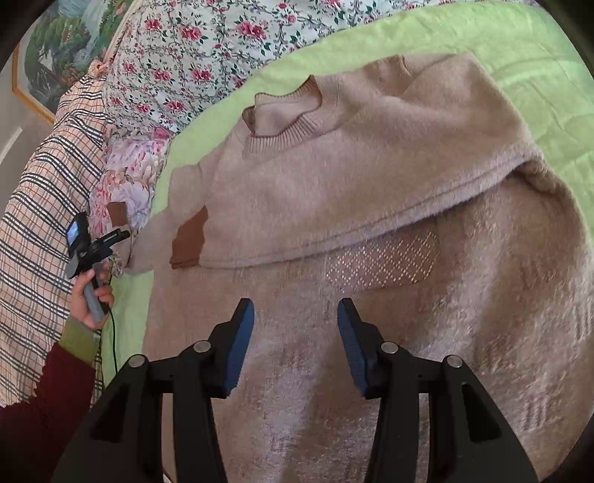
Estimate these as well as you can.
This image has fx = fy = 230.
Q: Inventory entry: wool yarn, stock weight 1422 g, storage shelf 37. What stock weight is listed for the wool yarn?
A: The listed stock weight is 1422 g.
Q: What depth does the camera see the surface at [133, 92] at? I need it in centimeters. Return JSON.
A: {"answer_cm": 36.6}
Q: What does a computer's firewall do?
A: It monitors network traffic and blocks connections that its rules don't allow.
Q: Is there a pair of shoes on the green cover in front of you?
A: No, I don't see any shoes on the green cover.
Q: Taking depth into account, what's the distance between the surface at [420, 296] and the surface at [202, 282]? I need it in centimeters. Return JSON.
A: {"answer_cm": 20.9}
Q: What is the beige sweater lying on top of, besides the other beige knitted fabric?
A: It is lying on a light green quilted cover.
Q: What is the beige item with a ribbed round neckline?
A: A sweater.
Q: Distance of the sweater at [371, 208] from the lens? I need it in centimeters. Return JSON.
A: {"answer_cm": 14.3}
